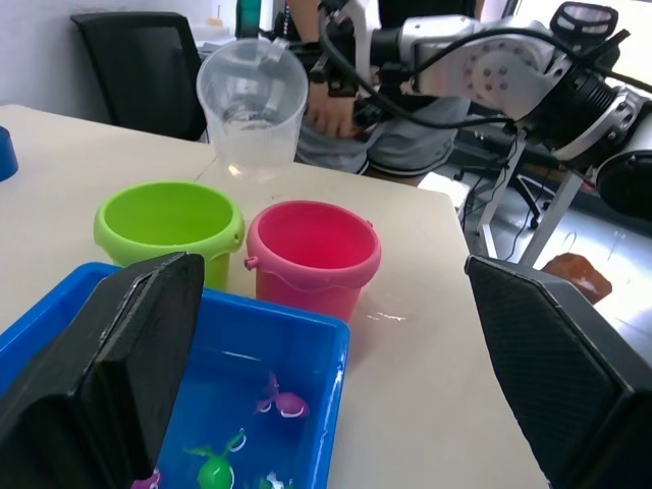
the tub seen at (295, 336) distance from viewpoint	268 millimeters
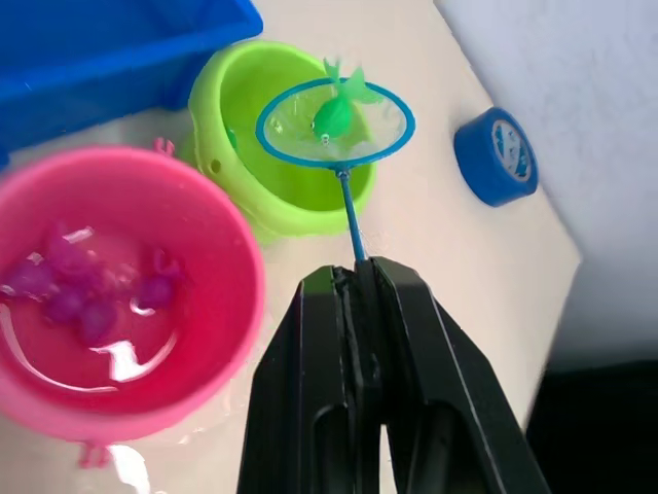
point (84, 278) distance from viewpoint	210 millimeters
